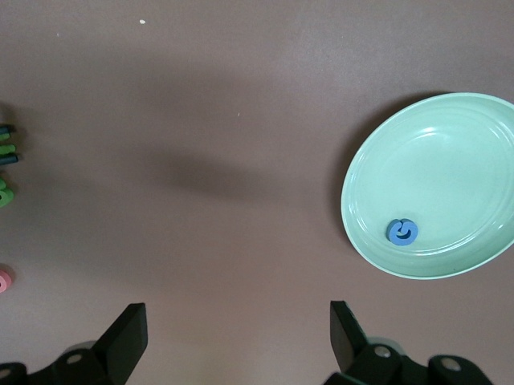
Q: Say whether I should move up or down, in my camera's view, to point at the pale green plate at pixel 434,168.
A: up
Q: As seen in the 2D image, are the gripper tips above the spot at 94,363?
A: yes
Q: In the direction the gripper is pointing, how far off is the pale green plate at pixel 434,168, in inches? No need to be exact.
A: approx. 6 inches
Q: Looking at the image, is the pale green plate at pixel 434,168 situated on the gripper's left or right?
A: right
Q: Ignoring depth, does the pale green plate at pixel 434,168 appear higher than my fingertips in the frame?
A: yes
